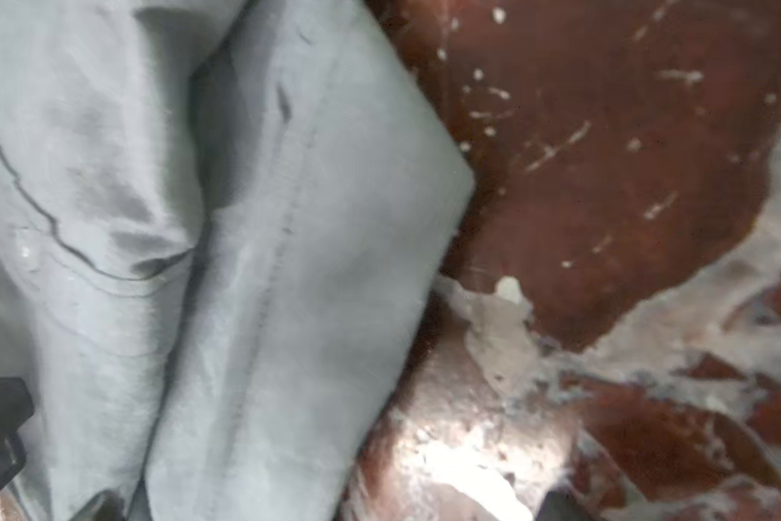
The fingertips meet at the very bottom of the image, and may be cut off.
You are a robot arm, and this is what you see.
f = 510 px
Relative to the jaws, the side-to-side position of the grey cloth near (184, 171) is 0.031m to the left.
Along the gripper's pointing direction, the grey cloth lies ahead of the fingertips by 0.048m.
